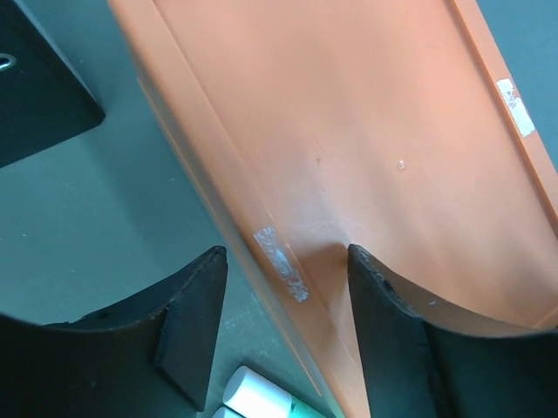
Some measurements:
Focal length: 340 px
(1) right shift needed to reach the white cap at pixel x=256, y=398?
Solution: No
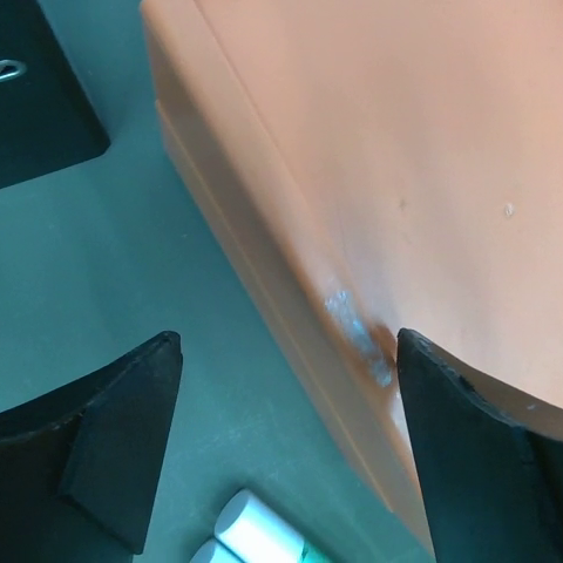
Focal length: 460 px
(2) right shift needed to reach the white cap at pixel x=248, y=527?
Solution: No
